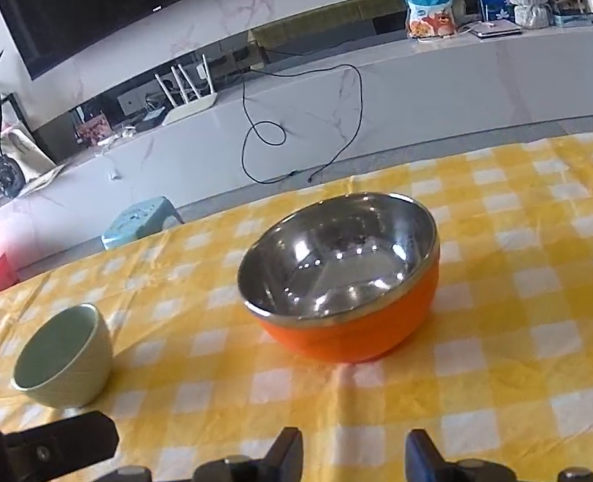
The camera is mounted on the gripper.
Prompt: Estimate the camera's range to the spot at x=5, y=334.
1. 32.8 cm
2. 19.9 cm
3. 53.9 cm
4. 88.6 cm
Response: 3

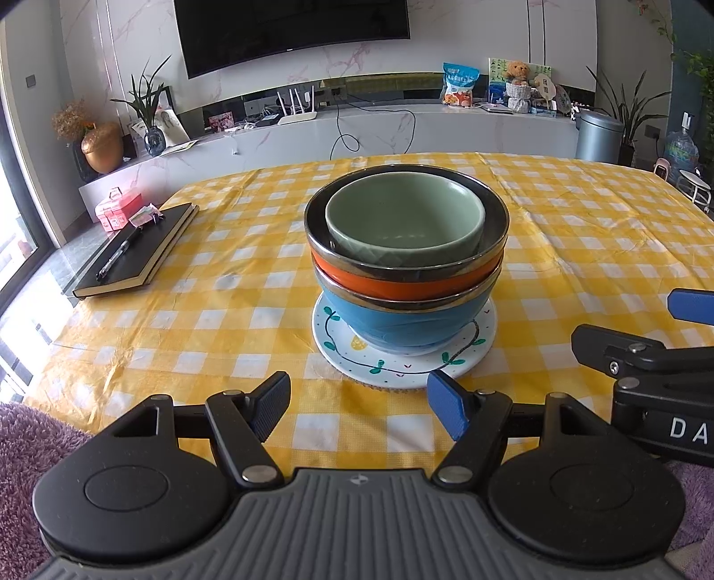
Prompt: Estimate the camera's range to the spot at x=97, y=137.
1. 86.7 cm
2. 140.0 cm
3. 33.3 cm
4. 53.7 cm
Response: 2

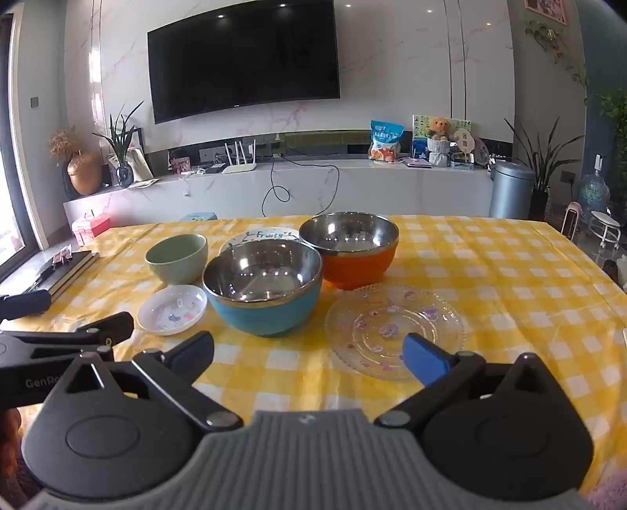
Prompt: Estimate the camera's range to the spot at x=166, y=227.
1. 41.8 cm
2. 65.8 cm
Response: 2

